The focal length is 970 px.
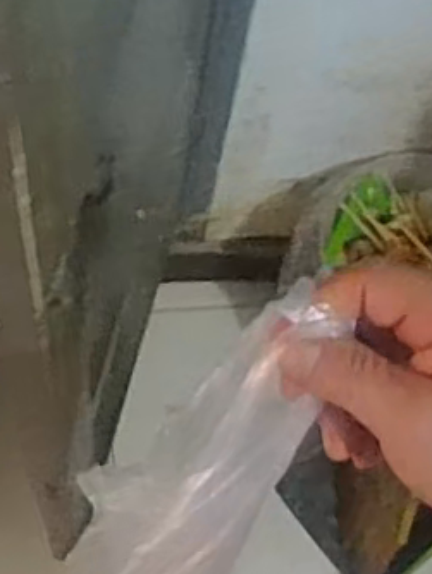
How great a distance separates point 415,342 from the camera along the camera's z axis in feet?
1.284

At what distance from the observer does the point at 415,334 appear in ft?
1.283

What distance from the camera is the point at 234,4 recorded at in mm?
1121

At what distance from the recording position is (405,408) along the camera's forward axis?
0.381 m

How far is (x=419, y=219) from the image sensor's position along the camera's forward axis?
4.766ft

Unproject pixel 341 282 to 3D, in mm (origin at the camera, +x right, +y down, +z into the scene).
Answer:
(50, -1, 400)

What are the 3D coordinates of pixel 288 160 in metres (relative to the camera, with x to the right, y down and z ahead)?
(0.102, -0.178, 1.440)

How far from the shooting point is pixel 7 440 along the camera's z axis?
54.89 inches

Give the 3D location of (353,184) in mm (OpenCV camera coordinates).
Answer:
(192, -141, 1416)

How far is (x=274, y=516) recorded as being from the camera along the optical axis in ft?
5.049

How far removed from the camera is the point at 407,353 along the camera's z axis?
1.301 ft

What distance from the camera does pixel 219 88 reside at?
1240 mm
